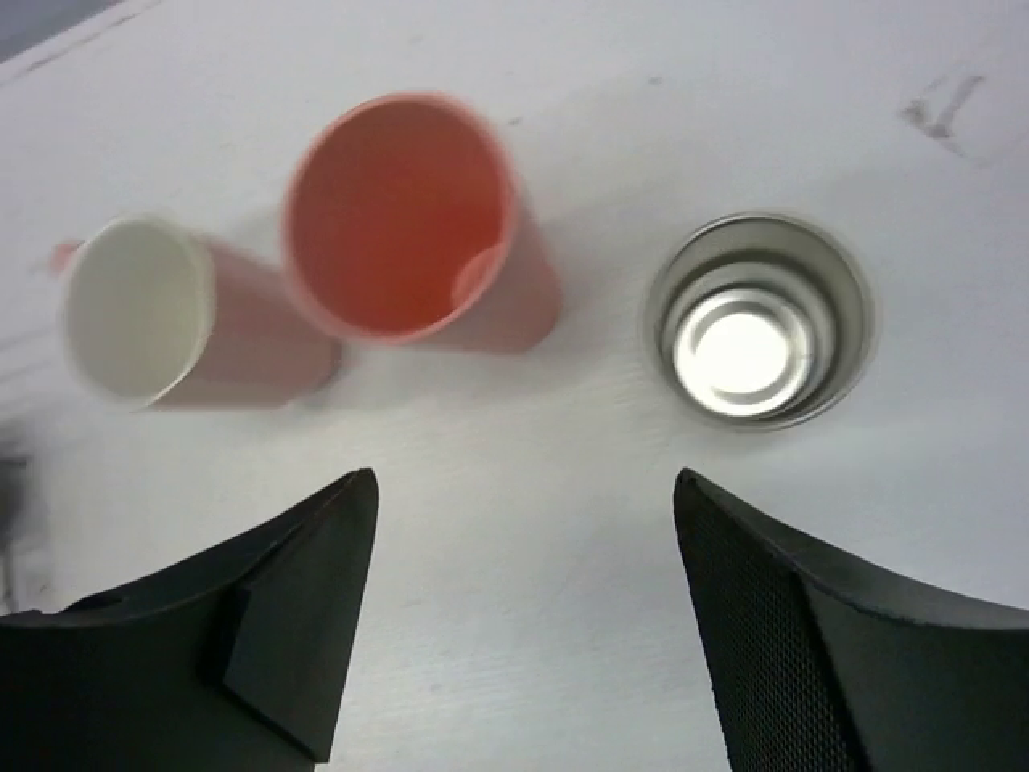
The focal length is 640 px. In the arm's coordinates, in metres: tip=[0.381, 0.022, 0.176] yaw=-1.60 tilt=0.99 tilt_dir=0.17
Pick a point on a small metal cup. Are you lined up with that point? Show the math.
Small metal cup: at (759, 320)
Where the gripper would land if it went straight down: (622, 459)
Offset right in the picture ≈ 0.065 m
Offset up in the picture ≈ 0.065 m
Picture right, in the arm's axes = (cos(yaw), sin(yaw)) = (cos(-1.60), sin(-1.60)) = (-0.029, -1.000)
Picture up, in the arm's axes = (-sin(yaw), cos(yaw)) = (1.000, -0.029)
Move = offset right · picture right + offset up · picture up = 0.065 · (-0.029, -1.000) + 0.065 · (1.000, -0.029) = (0.063, -0.067) m
New position = tip + move = (0.381, 0.022) + (0.063, -0.067) = (0.444, -0.045) m
Length of the move = √(0.063² + (-0.067)²) = 0.092 m
Lined up (within 0.02 m)? 0.092 ≥ 0.02, so no
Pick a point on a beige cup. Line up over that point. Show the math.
Beige cup: at (172, 320)
Where the gripper would land if it went straight down: (622, 459)
Offset right in the picture ≈ -0.205 m
Offset up in the picture ≈ 0.067 m
Picture right, in the arm's axes = (cos(yaw), sin(yaw)) = (cos(-1.60), sin(-1.60)) = (-0.029, -1.000)
Picture up, in the arm's axes = (-sin(yaw), cos(yaw)) = (1.000, -0.029)
Move = offset right · picture right + offset up · picture up = -0.205 · (-0.029, -1.000) + 0.067 · (1.000, -0.029) = (0.073, 0.203) m
New position = tip + move = (0.381, 0.022) + (0.073, 0.203) = (0.454, 0.225) m
Length of the move = √(0.073² + 0.203²) = 0.216 m
Lined up before the move (within 0.02 m)? 0.216 ≥ 0.02, so no
